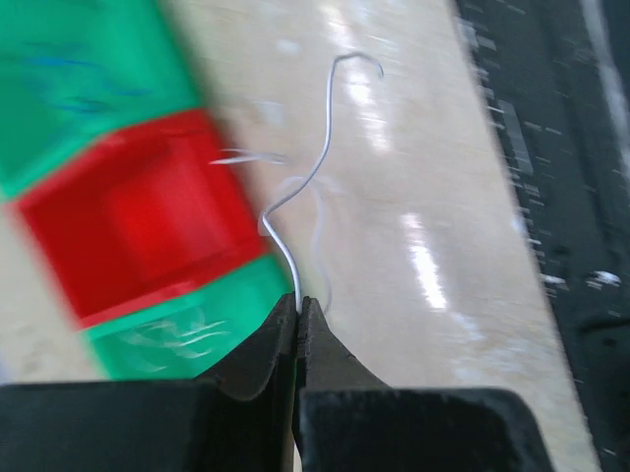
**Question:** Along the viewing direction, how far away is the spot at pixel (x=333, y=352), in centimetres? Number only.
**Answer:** 9.0

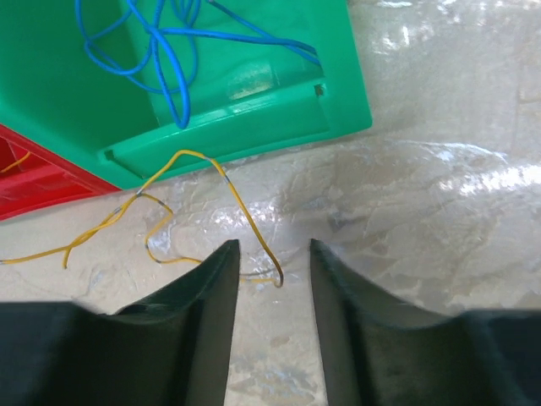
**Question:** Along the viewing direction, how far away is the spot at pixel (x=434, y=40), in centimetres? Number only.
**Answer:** 12.9

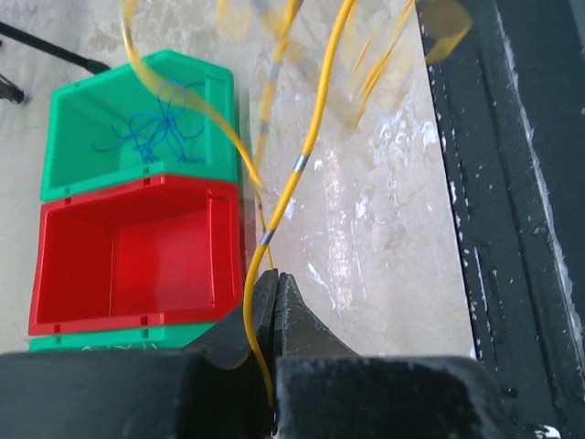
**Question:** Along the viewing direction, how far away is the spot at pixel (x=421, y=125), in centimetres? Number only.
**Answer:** 30.8

